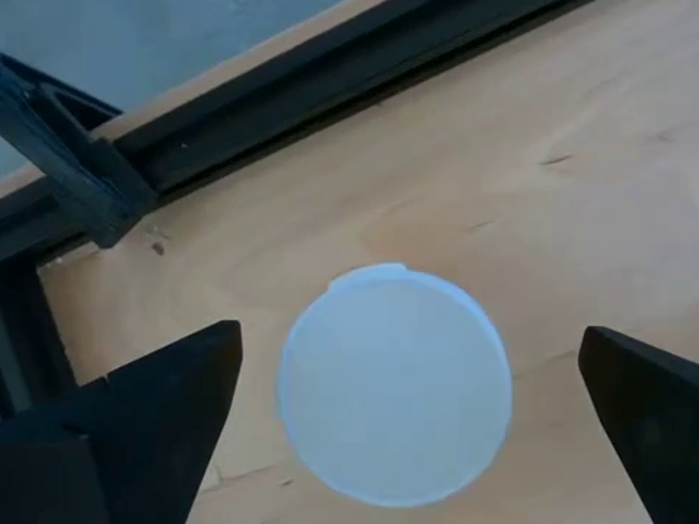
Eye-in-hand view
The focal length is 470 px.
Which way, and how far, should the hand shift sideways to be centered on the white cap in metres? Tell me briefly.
Best guess: 0.005 m to the left.

